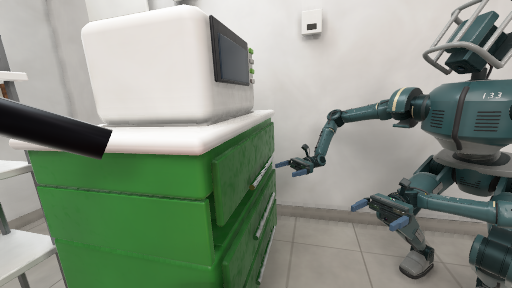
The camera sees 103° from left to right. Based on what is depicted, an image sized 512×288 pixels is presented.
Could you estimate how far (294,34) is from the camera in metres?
1.328

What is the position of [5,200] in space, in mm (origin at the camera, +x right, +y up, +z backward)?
(-1877, -423, -1550)

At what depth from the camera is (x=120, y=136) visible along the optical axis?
0.505 meters

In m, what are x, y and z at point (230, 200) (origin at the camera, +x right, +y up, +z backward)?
(-0.072, -0.159, -0.581)

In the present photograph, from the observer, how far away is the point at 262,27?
1368 mm

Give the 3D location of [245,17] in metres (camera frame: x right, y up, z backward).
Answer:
(-0.070, 0.845, -1.382)

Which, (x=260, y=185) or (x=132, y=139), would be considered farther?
(x=260, y=185)

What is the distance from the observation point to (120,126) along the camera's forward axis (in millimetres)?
702

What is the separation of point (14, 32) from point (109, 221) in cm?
205.3

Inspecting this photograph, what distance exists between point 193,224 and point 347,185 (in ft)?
4.074

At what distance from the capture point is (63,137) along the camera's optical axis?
307mm

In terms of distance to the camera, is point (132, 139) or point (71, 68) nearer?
point (132, 139)

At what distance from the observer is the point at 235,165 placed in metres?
0.615

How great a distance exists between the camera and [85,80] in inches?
72.71

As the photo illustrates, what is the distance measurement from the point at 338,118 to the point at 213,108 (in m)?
0.761

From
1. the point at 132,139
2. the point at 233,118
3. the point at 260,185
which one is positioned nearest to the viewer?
the point at 132,139

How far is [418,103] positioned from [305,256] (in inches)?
38.28

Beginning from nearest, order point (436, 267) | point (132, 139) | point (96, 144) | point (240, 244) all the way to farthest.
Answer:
1. point (96, 144)
2. point (132, 139)
3. point (240, 244)
4. point (436, 267)

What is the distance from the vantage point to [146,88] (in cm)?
62.5

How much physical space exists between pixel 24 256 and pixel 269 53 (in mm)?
1488

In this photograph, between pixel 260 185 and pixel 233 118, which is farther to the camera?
pixel 260 185

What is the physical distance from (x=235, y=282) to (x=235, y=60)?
0.736 m

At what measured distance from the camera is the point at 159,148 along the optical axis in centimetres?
45.4
